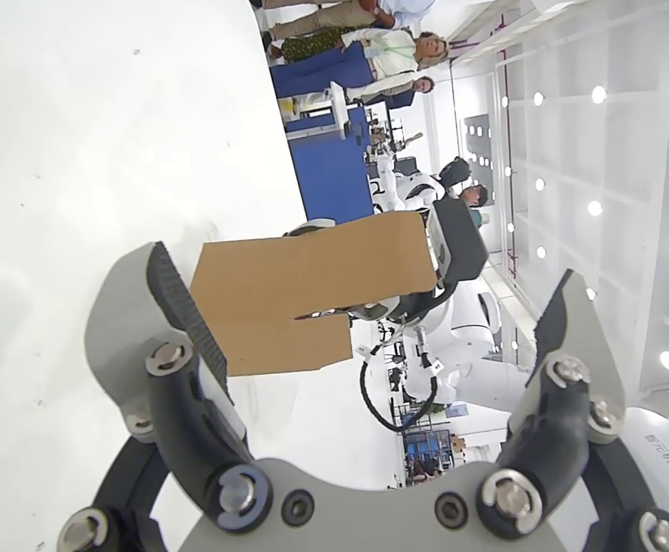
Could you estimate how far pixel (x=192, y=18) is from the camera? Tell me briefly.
I'd say 1.3 feet.
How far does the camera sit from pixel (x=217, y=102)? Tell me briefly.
It's about 1.4 feet away.
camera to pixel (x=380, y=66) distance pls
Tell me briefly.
9.2 feet or so.
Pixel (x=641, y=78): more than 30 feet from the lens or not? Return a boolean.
False
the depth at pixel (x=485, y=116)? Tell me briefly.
About 22.3 feet.
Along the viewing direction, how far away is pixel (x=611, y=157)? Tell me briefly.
It's 15.5 feet away.
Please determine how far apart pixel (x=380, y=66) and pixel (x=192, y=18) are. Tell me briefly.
I get 9.3 feet.
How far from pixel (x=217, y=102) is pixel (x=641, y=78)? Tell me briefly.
The distance is about 19.4 feet.
